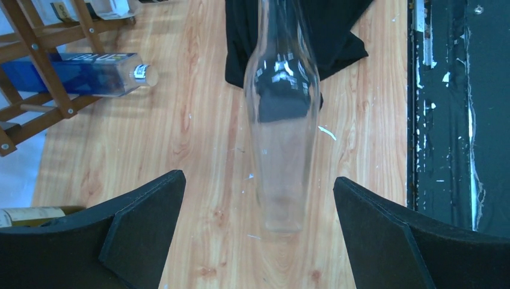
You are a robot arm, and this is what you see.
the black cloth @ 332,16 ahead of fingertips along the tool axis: 3.0 inches
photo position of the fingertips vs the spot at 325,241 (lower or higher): higher
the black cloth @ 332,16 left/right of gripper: right
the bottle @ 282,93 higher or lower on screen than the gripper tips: higher
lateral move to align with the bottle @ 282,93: 0.6 inches right
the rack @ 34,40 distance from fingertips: 17.0 inches
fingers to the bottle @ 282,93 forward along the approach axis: 2.2 inches
